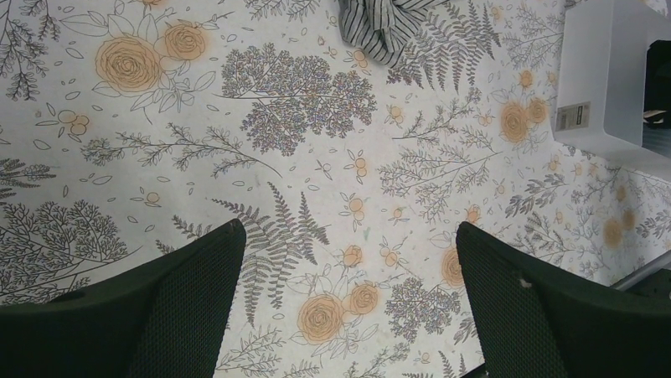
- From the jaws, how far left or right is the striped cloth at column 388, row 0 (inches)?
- right: 1.1 inches
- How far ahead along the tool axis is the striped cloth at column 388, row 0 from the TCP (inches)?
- 9.1 inches
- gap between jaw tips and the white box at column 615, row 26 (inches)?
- 17.4 inches
